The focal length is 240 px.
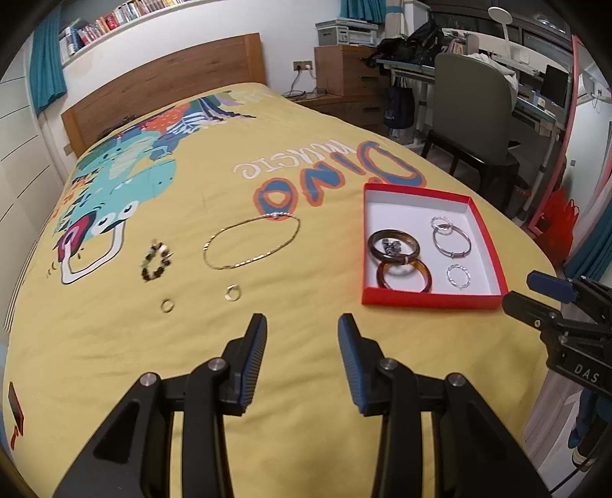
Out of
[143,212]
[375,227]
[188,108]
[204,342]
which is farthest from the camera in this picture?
[188,108]

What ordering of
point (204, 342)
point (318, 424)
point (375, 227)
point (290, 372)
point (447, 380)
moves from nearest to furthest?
1. point (447, 380)
2. point (318, 424)
3. point (290, 372)
4. point (204, 342)
5. point (375, 227)

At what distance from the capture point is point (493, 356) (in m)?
0.19

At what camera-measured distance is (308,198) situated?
404 mm

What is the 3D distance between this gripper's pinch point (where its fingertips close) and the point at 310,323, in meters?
0.13

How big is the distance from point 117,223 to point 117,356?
1.091 feet

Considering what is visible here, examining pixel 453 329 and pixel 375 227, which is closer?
pixel 453 329

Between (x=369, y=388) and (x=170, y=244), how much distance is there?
0.38m

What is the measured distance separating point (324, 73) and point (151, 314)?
1.95 meters

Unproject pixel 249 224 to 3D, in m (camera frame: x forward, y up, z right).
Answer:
(0.369, 0.054, -0.086)

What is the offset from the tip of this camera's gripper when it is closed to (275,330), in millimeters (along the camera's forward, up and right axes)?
(124, -46, -31)

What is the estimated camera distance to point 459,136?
76.0 centimetres

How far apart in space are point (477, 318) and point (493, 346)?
1.79 inches

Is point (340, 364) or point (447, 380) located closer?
point (447, 380)

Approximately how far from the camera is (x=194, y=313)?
273mm

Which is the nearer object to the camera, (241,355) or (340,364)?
(241,355)

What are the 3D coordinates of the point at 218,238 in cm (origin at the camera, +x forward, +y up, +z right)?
(35.3, 3.0, -13.2)

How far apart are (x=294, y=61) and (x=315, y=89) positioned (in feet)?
1.05

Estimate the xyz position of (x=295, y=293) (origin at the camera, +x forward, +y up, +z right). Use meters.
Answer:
(0.284, -0.043, -0.009)

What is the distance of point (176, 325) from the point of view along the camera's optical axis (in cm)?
26.4

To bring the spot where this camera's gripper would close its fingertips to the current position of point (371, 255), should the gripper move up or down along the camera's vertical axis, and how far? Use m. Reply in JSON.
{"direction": "up", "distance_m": 0.038}

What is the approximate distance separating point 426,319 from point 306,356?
0.482 feet

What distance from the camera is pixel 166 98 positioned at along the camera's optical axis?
3.730 ft

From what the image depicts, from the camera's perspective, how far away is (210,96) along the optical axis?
1039mm

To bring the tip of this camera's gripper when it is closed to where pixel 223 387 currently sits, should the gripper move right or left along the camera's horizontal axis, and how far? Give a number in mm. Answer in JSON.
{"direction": "left", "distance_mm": 27}

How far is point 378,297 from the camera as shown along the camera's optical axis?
10.04 inches

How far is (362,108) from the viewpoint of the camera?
150.7cm
